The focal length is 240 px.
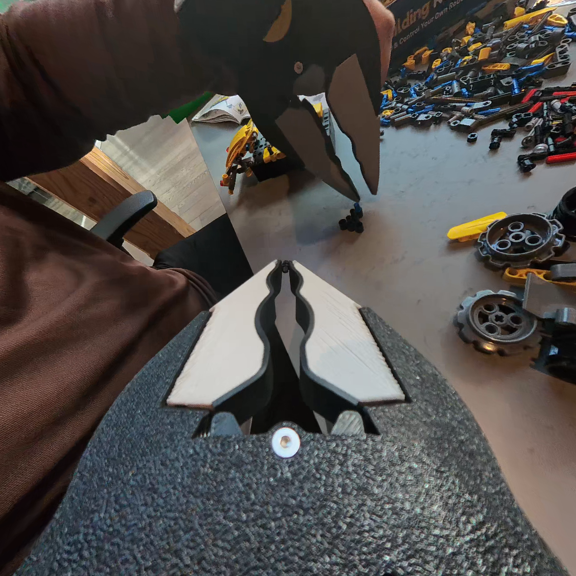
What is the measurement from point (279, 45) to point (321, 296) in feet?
0.527

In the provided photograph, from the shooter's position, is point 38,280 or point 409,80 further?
point 409,80

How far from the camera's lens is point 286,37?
146mm

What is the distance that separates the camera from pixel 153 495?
1.73 inches

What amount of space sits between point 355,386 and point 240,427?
3.2 centimetres

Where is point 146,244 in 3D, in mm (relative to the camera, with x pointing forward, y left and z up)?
(1056, 620, 191)

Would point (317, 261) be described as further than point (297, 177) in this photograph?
No

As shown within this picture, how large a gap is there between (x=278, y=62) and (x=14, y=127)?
11.42 inches

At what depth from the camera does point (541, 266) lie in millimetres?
151

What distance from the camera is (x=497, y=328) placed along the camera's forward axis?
0.462ft

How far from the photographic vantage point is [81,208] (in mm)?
862

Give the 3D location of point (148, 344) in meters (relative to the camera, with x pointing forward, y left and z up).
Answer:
(0.265, 0.153, -0.062)

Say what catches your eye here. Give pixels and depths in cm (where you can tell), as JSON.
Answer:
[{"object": "booklet", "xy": [224, 109], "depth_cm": 42.8}, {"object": "part-built yellow model", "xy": [246, 149], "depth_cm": 29.1}, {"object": "brown sleeve", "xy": [78, 327], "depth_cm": 22.0}, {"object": "tiny black pin", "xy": [285, 268]}, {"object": "chair armrest", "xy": [124, 215], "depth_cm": 50.2}]

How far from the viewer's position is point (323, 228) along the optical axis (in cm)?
24.5

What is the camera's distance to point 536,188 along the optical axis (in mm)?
177

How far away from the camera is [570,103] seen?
7.30 inches

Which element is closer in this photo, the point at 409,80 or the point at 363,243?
the point at 363,243

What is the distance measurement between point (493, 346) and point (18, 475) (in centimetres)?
32.1
